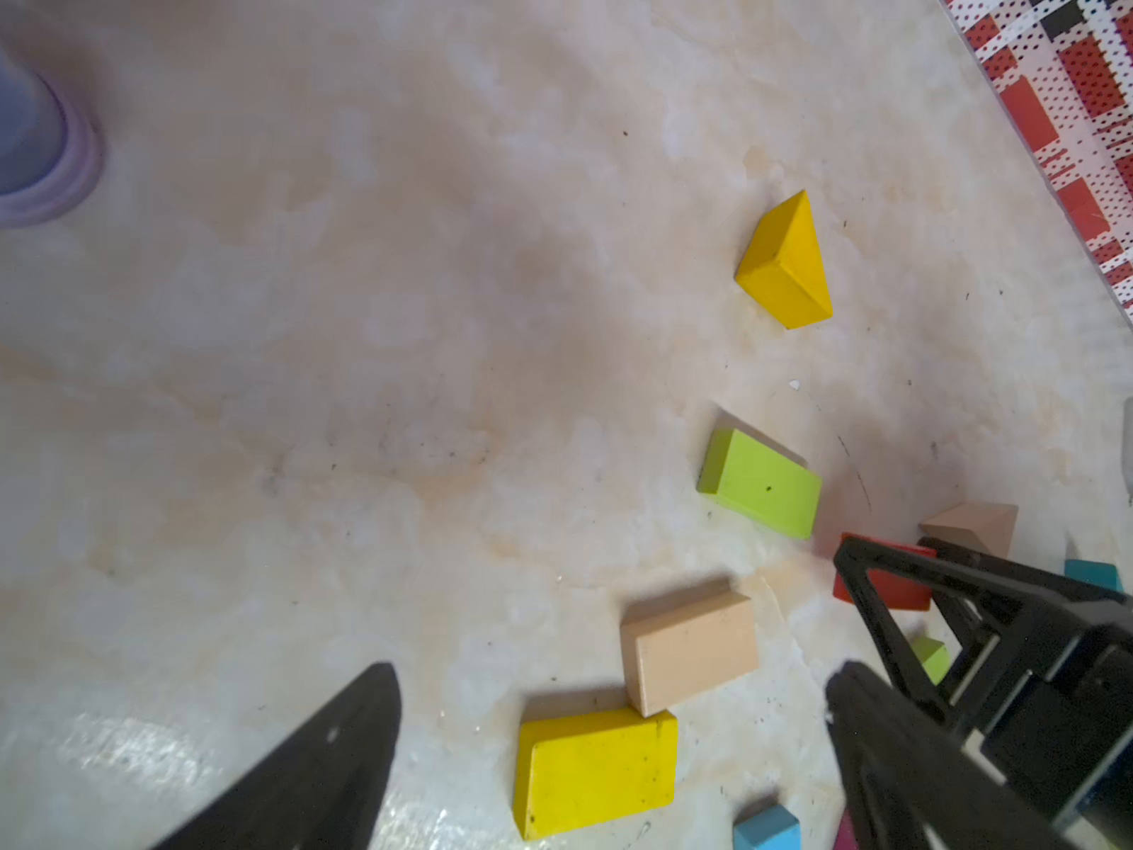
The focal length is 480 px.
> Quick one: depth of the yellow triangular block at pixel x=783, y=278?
~0.22 m
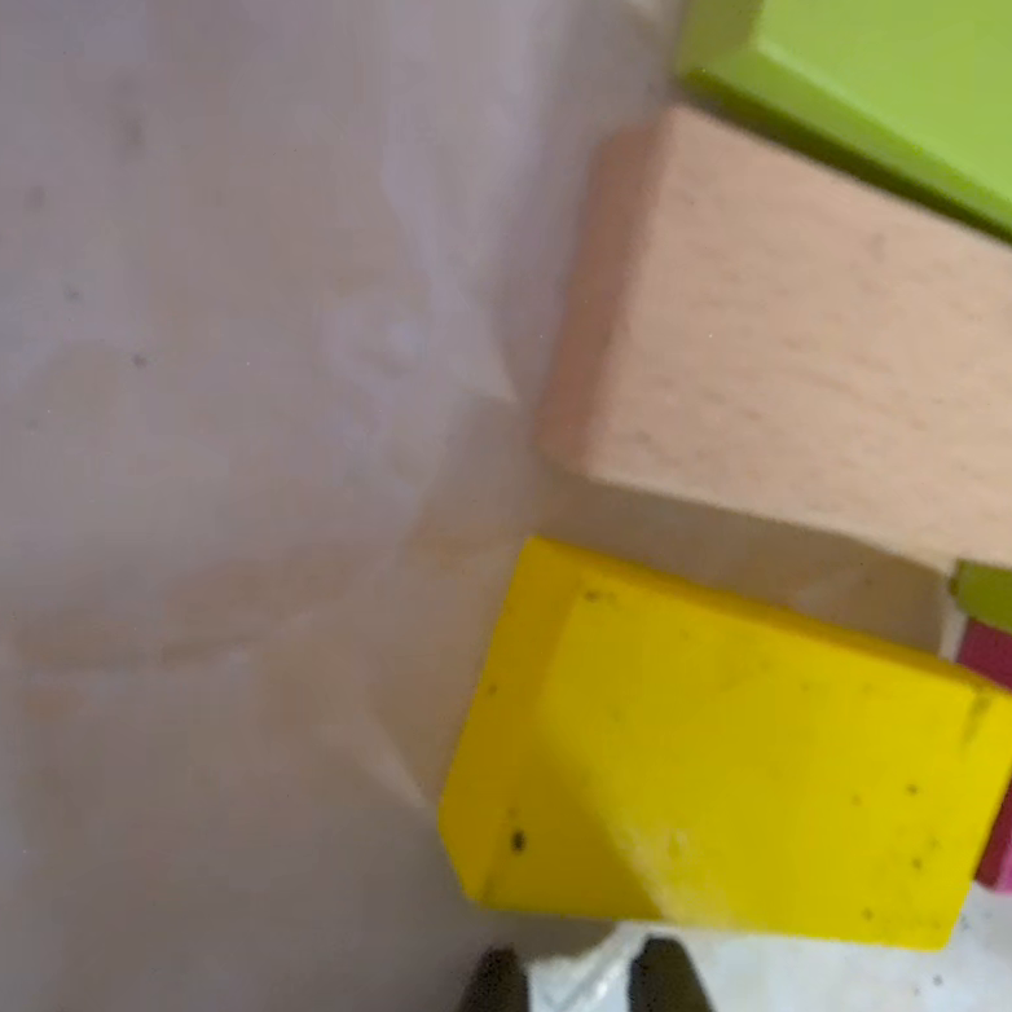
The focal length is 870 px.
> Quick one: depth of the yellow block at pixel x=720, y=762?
~0.09 m
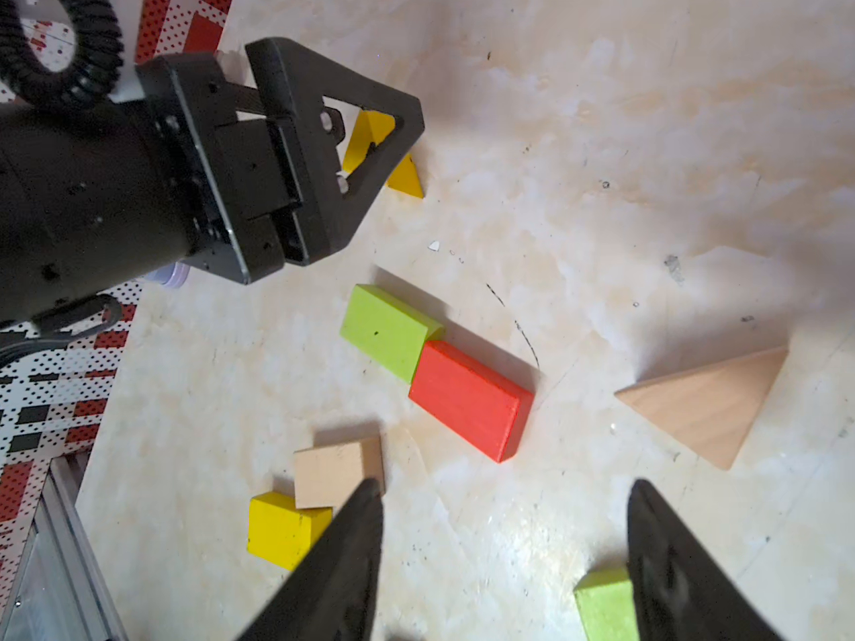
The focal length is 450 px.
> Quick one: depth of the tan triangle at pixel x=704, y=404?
~0.15 m
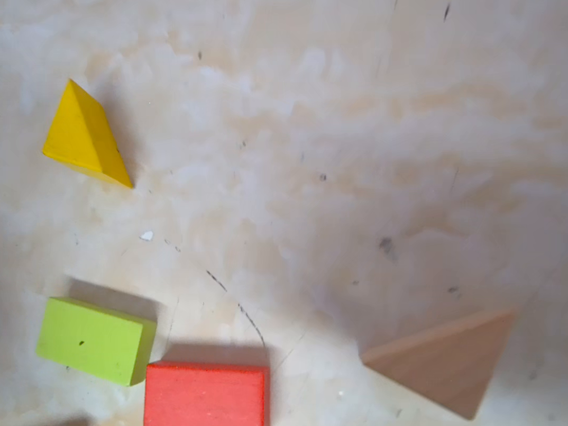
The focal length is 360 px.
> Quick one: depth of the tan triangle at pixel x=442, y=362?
~0.13 m
